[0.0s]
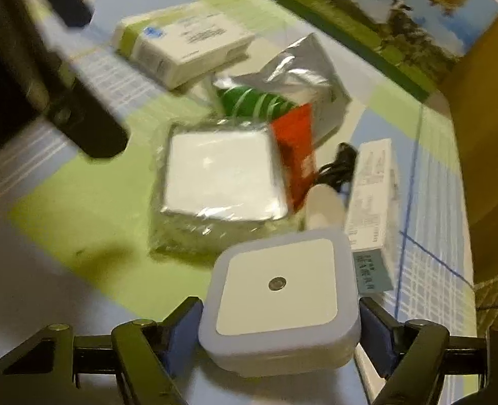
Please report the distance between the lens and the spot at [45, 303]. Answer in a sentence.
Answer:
The spot at [45, 303] lies at roughly 14.3 cm from the camera.
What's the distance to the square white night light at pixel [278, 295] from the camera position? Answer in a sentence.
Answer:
Seen from the camera, the square white night light at pixel [278, 295] lies at a depth of 12.7 cm.
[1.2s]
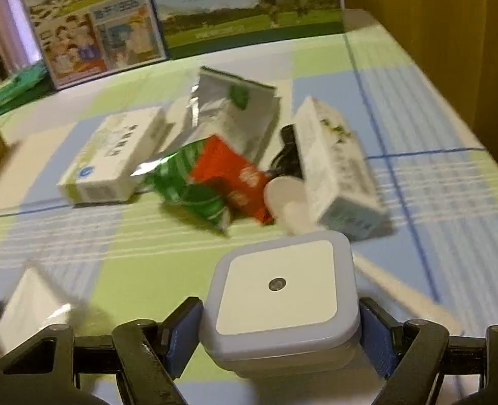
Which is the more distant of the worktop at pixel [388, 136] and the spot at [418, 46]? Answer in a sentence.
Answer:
Of the worktop at pixel [388, 136] and the spot at [418, 46], the camera is farther from the spot at [418, 46].
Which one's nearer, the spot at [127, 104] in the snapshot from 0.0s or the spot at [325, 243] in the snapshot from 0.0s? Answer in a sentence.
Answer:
Comparing the spot at [127, 104] in the snapshot from 0.0s and the spot at [325, 243] in the snapshot from 0.0s, the smaller distance from the camera belongs to the spot at [325, 243] in the snapshot from 0.0s.
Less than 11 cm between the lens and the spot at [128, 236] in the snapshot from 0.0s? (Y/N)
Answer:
N
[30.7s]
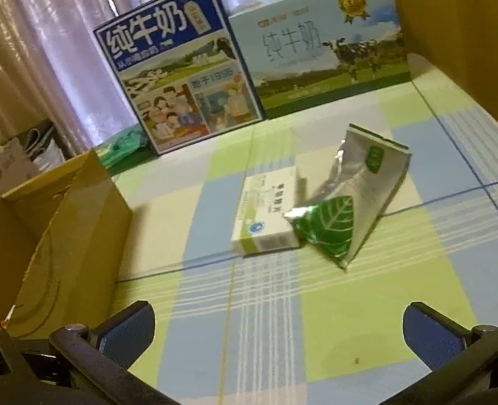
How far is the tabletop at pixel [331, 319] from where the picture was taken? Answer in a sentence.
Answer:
Relative to the camera, the tabletop at pixel [331, 319] sits at a depth of 32.2 cm.
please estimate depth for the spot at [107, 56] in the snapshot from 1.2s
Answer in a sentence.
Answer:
The distance between the lens and the spot at [107, 56] in the snapshot from 1.2s is 56.3 cm.
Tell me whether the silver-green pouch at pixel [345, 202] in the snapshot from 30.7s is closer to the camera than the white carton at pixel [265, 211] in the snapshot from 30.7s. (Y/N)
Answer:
Y
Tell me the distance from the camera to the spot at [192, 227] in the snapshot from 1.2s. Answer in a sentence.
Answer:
The camera is separated from the spot at [192, 227] in the snapshot from 1.2s by 28.1 cm.
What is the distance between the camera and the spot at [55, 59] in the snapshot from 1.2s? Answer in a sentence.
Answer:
In camera coordinates, the spot at [55, 59] in the snapshot from 1.2s has a depth of 56.0 cm.
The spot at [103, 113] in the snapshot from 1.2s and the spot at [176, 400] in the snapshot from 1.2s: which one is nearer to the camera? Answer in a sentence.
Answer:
Of the spot at [103, 113] in the snapshot from 1.2s and the spot at [176, 400] in the snapshot from 1.2s, the camera is closer to the spot at [176, 400] in the snapshot from 1.2s.
